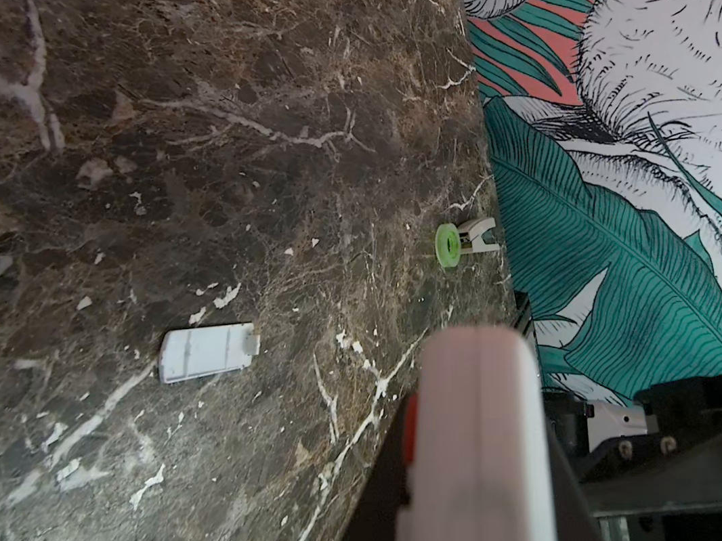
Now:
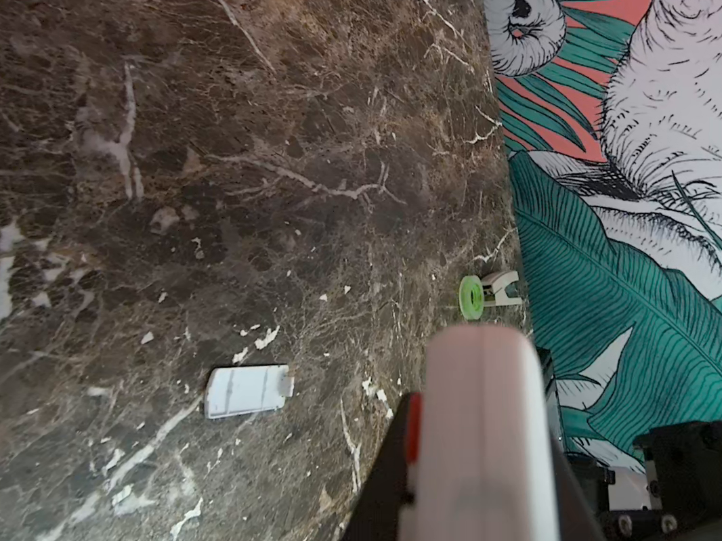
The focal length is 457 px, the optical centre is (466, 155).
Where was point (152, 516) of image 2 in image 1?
[107, 487]
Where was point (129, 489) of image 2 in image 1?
[77, 463]
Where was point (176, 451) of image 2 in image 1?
[130, 420]
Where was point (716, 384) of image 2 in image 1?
[687, 318]
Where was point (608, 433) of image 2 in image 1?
[584, 367]
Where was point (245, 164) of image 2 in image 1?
[188, 110]
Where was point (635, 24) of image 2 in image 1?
out of view
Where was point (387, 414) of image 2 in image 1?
[364, 365]
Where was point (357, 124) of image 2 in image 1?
[318, 66]
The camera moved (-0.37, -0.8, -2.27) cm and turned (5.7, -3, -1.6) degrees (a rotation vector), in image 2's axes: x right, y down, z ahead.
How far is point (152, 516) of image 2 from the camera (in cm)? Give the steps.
Match in image 1: (107, 487)
Lens distortion: small, but non-square pixels can throw off triangulation
Estimated depth ≈ 23.2 cm
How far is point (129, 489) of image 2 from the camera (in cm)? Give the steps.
Match in image 1: (77, 463)
Lens distortion: small, but non-square pixels can throw off triangulation
Estimated depth ≈ 22.5 cm
